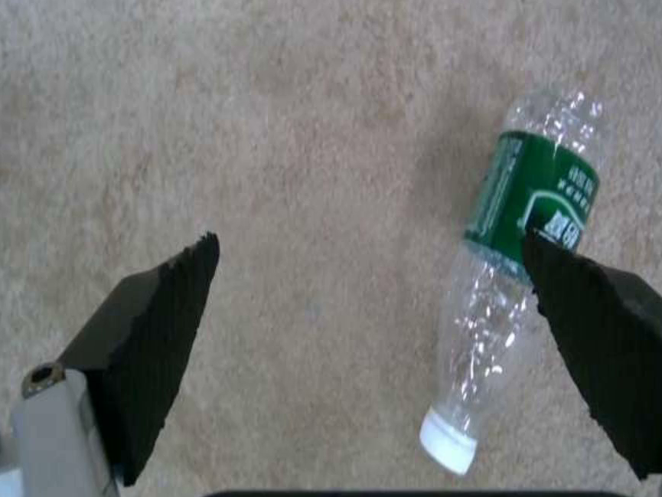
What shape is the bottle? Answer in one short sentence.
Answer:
It is a long, rounded cylinder that narrows toward the cap.
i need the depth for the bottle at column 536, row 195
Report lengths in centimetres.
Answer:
19.6 centimeters.
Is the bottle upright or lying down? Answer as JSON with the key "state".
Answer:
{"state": "lying down"}
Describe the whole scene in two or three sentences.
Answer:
A clear plastic bottle with a green label and a white cap is on a mottled beige surface. Two dark gripper fingers reach in from the left and right edges, and the right one overlaps part of the bottle.
